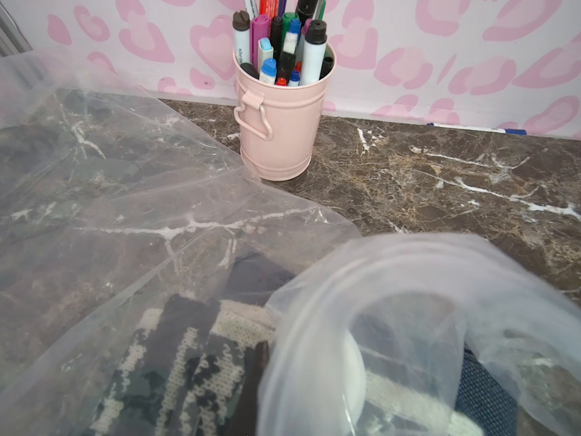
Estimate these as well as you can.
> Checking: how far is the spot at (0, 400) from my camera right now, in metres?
It's 0.168 m away.
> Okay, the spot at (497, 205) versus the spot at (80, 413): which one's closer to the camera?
The spot at (80, 413).
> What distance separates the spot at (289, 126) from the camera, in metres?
0.230 m from the camera.
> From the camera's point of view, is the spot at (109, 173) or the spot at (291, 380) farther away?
I think the spot at (109, 173).
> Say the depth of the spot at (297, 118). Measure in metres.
Maybe 0.225 m.
